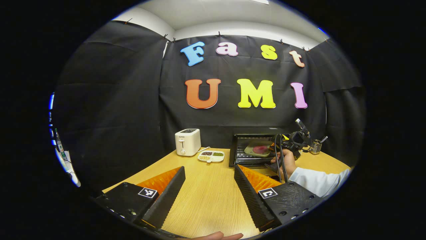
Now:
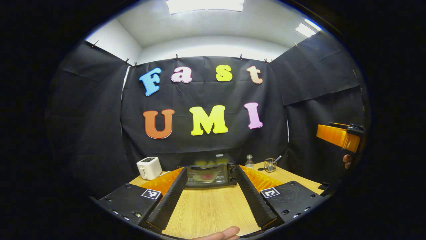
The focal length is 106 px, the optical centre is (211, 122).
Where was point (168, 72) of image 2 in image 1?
[212, 46]
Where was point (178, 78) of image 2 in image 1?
[224, 51]
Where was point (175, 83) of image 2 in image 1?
[220, 55]
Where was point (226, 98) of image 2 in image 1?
[273, 75]
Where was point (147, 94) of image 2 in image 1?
[190, 64]
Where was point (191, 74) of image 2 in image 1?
[237, 49]
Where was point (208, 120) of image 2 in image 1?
[256, 93]
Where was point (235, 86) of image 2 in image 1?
[280, 65]
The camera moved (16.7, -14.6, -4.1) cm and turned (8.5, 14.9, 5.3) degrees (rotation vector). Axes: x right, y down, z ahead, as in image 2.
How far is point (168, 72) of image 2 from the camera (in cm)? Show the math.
Match in image 1: (212, 46)
Lens distortion: too large to triangulate
Depth by eye ~ 97.2 cm
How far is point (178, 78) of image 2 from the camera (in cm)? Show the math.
Match in image 1: (224, 51)
Lens distortion: too large to triangulate
Depth by eye ~ 98.3 cm
